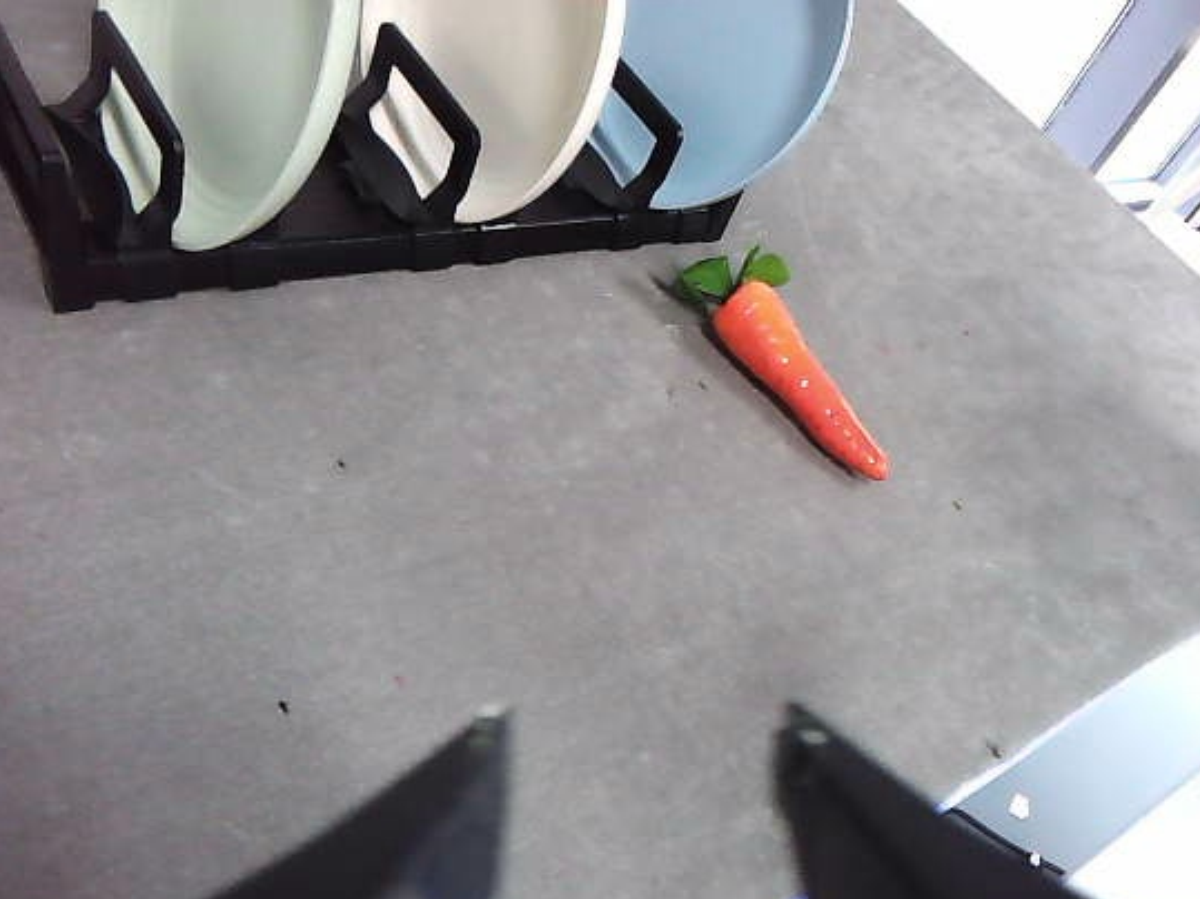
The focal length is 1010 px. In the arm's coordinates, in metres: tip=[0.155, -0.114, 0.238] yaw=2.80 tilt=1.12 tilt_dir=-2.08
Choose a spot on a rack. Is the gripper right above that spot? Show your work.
Rack: pixel (257, 243)
Going straight down, the gripper lands: below the image
Error right in the image ~ -0.126 m
Error up in the image ~ 0.362 m
Image right, in the arm's axes = (cos(yaw), sin(yaw)) = (cos(2.80), sin(2.80)) = (-0.942, 0.335)
Image up, in the arm's axes = (-sin(yaw), cos(yaw)) = (-0.335, -0.942)
Move = error right * image right + error up * image up = -0.126 * (-0.942, 0.335) + 0.362 * (-0.335, -0.942) = (-0.003, -0.383) m
Target = tip + move = (0.155, -0.114) + (-0.003, -0.383) = (0.152, -0.497) m
Distance to move = sqrt((-0.003)**2 + (-0.383)**2) = 0.383 m
Lined up (within 0.02 m)? 0.383 >= 0.02, so no
